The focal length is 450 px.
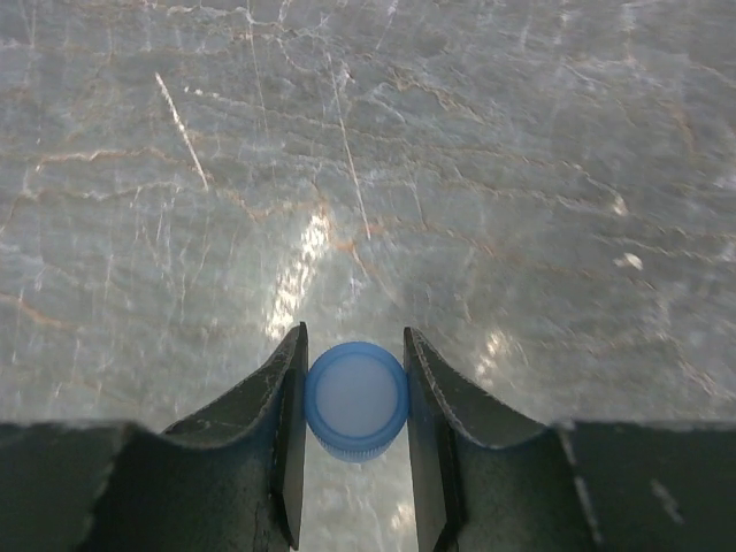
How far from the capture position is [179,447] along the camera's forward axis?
0.108ft

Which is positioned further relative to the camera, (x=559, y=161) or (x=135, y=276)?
(x=135, y=276)

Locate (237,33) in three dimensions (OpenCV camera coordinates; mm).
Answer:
(-65, -123, 226)

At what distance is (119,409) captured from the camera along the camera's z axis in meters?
0.250

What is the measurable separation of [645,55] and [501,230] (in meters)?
0.099

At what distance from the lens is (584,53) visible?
0.662 feet

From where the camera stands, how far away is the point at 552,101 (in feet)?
0.673

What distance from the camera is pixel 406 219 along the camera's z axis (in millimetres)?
219

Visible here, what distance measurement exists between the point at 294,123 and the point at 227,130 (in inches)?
1.43

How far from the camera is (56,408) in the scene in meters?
0.256

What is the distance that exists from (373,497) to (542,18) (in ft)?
0.797

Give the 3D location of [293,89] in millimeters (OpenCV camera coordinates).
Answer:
(-36, -93, 223)

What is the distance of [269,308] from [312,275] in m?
0.029

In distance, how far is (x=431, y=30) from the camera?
211 millimetres

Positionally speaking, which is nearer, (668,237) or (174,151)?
(668,237)

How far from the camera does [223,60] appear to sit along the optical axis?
0.228m
